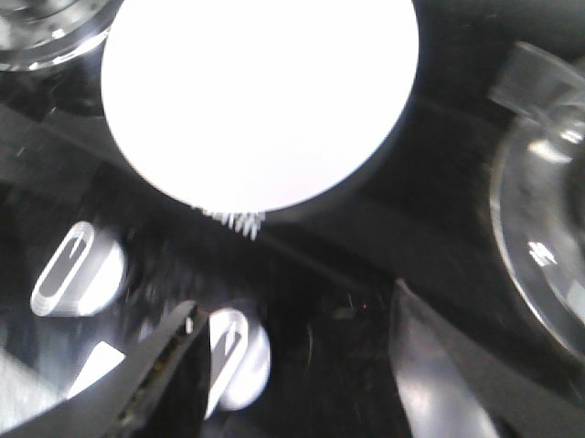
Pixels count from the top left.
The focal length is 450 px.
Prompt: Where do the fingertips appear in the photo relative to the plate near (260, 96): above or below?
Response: Below

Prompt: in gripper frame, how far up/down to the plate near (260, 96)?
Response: Up: 4.0 centimetres

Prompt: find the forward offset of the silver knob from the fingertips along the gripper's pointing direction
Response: 7.0 centimetres

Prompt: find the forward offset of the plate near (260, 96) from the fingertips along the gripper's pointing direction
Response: 17.4 centimetres

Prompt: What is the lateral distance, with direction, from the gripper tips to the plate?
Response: Left: 2.1 centimetres

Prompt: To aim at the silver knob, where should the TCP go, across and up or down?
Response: Left: 2.9 centimetres, down: 6.5 centimetres

